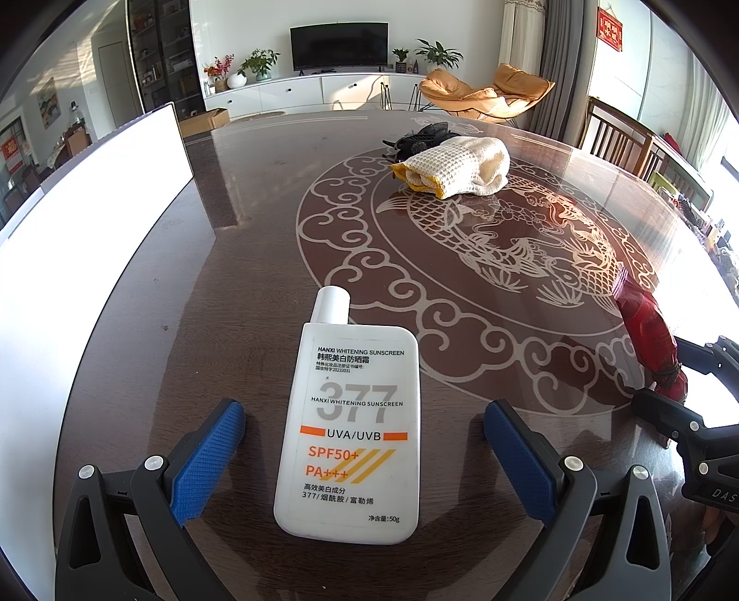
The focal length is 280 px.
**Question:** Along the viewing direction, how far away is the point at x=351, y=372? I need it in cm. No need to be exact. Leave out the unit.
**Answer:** 10

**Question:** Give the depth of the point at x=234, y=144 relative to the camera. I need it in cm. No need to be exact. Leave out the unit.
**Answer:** 34

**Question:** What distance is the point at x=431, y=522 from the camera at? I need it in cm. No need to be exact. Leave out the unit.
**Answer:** 9

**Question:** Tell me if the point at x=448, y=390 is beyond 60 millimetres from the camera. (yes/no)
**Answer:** yes

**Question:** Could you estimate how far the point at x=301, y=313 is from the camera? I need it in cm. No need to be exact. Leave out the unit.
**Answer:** 15

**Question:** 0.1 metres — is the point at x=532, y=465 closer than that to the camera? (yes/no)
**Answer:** yes

